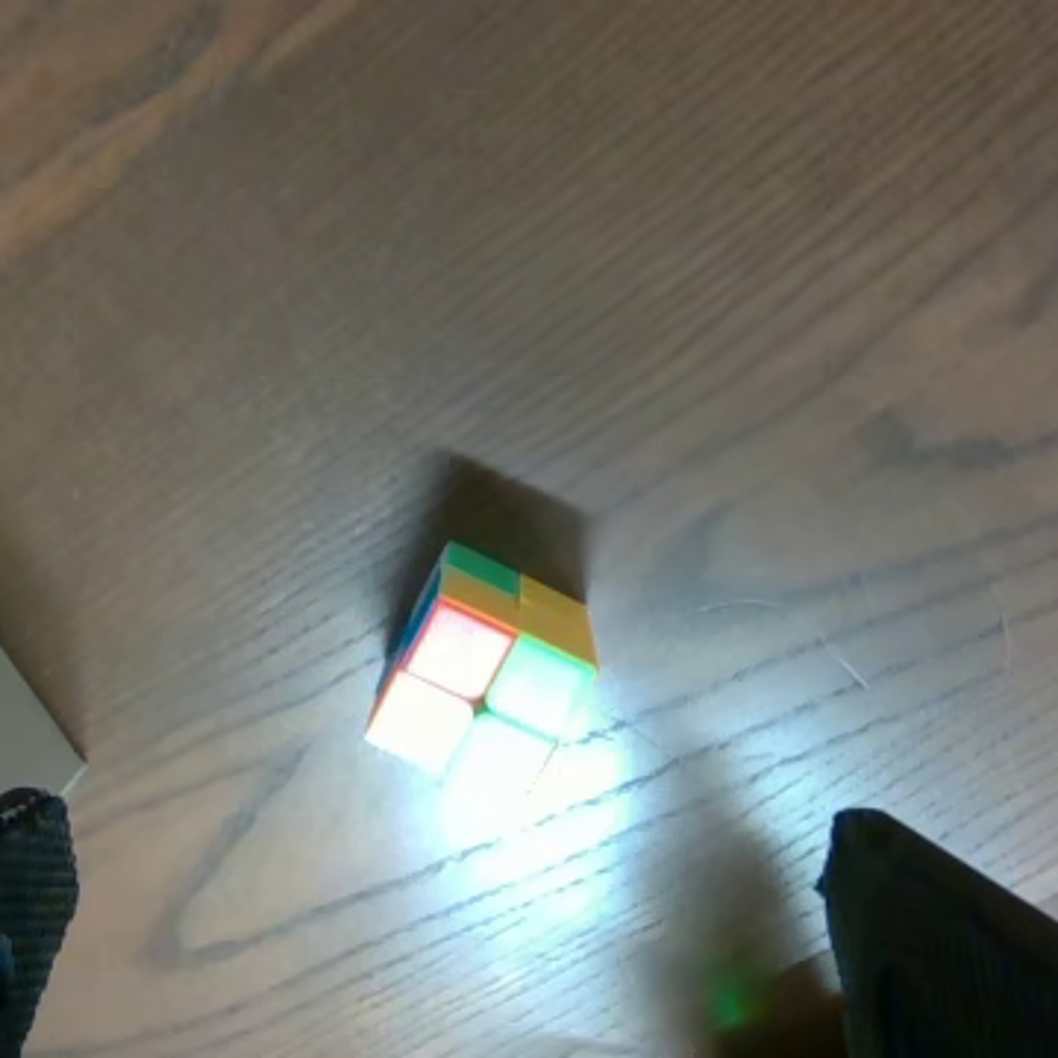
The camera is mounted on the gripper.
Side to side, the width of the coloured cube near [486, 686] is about 2 inches.
